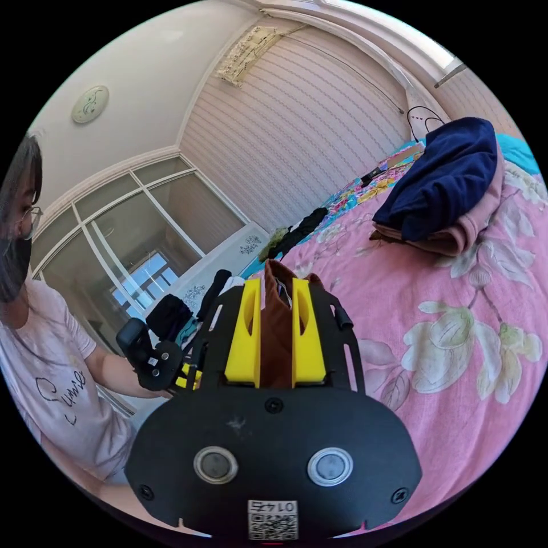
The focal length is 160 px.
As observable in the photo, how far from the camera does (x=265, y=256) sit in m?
1.402

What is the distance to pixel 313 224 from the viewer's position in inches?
36.16

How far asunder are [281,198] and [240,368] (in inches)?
76.79

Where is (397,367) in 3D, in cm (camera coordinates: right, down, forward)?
(10.7, 7.6, 10.3)

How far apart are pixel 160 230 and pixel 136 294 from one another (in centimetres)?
77.6

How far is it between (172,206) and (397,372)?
2.272 metres

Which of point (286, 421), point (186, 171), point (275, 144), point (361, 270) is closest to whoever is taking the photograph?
point (286, 421)

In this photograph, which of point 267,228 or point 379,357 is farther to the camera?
point 267,228

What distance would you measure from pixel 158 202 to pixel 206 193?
0.712 metres

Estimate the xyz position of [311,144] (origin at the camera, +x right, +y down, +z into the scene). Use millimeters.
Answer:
(348, -1303, 1185)

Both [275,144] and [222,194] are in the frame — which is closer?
[275,144]

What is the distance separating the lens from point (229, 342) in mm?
72

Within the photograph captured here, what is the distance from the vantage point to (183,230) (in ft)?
5.364

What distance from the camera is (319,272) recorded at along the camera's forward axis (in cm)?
39.0

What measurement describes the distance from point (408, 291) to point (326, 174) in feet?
5.364

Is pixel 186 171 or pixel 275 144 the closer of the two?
pixel 275 144

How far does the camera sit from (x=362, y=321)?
0.572 feet

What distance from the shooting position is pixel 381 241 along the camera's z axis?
0.270m

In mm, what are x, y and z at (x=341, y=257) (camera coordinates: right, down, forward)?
(154, -53, 350)

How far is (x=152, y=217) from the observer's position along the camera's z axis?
1.435 metres

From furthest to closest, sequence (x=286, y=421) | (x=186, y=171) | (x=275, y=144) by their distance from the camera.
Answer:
(x=186, y=171) → (x=275, y=144) → (x=286, y=421)

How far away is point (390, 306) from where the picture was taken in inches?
6.14

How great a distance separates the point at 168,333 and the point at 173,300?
19.9cm
